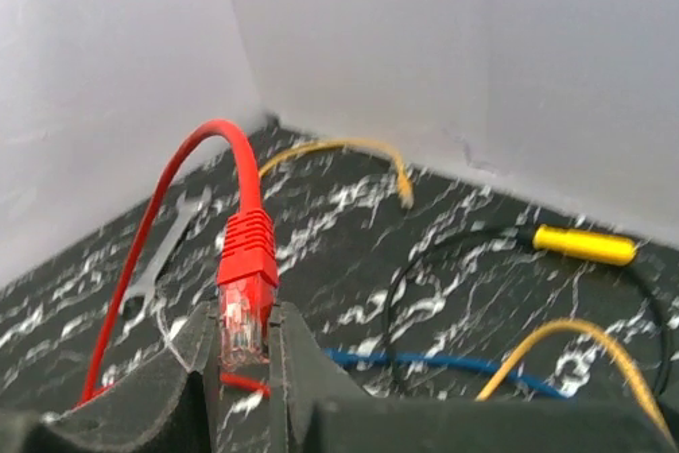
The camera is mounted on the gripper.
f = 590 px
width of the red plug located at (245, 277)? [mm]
13 mm

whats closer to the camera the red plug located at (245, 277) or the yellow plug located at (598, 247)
the red plug

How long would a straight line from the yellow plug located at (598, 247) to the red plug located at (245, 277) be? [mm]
470 mm

